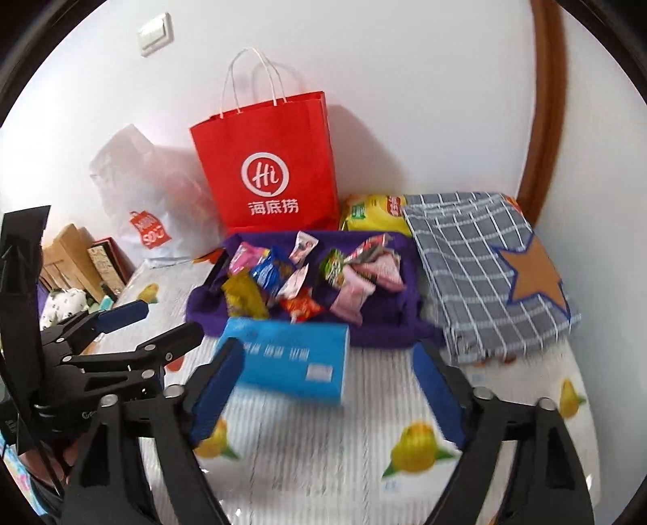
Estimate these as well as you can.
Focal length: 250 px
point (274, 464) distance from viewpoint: 0.213 metres
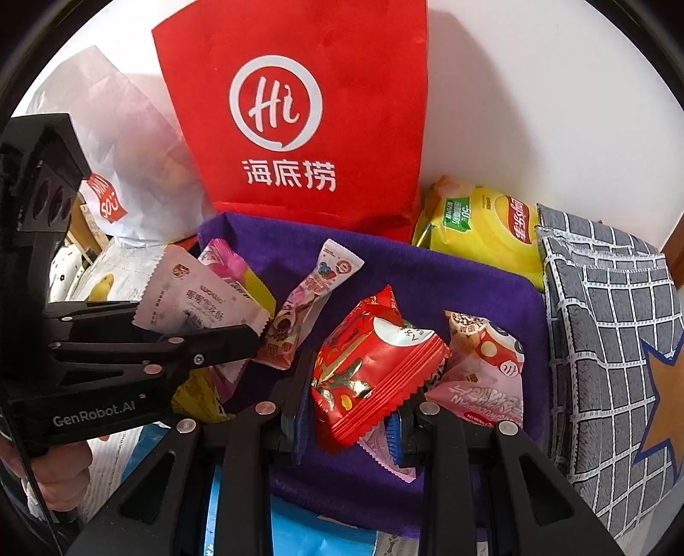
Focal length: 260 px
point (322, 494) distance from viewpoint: 0.118 metres
